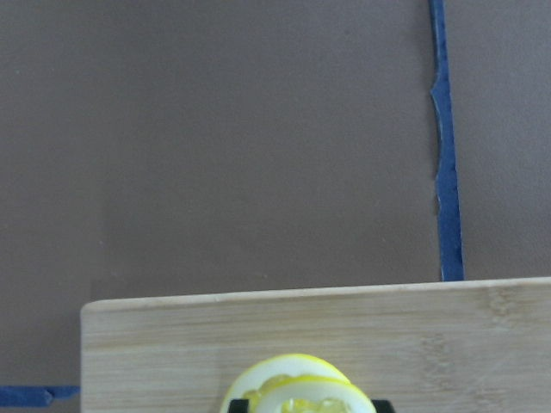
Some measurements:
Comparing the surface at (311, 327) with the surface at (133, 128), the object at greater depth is the surface at (133, 128).
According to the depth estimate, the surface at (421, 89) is 19.5 cm from the camera.
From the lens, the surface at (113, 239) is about 20.1 cm away.
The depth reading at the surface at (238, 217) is 19.6 cm.
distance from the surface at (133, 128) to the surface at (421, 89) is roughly 14.6 cm
